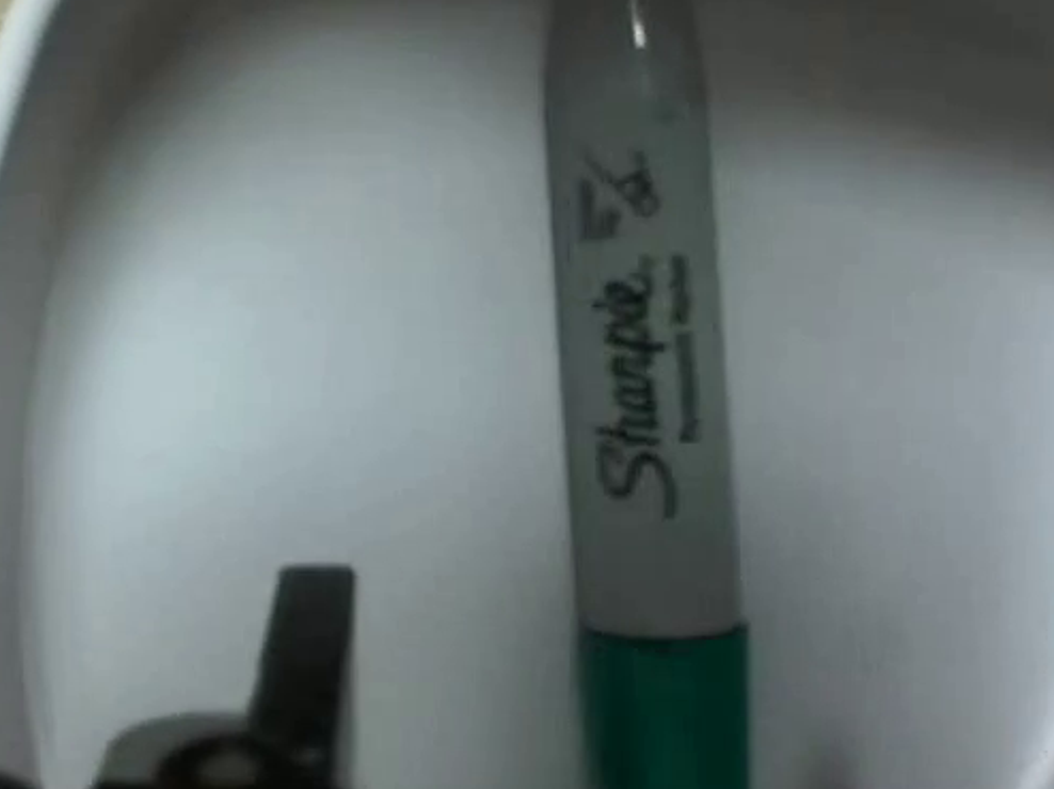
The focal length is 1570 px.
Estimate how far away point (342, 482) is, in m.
0.22
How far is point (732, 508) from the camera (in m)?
0.23
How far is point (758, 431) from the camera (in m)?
0.23
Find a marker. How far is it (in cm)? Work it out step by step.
Position in the image: (645, 369)
Edge pixels: (567, 470), (731, 459)
Size in the image = sqrt((731 - 567)^2 + (470 - 459)^2) = 164 px
Real size ≈ 2.3 cm
Depth = focal length * real size / size in the image = 1570 * 2.3 / 164 = 22.0 cm
